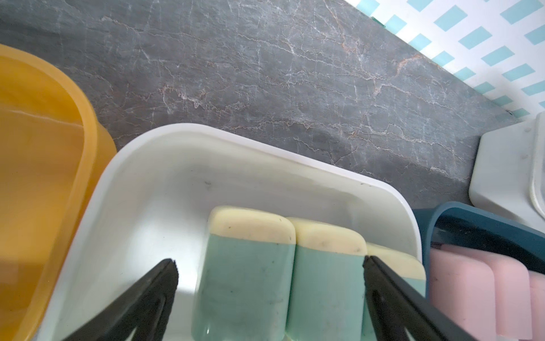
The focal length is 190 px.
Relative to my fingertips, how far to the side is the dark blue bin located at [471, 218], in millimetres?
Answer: Right by 230 millimeters
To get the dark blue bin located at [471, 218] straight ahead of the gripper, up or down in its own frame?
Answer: Down
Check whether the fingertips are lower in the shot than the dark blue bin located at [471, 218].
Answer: Yes
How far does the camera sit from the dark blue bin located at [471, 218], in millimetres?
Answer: 216 millimeters
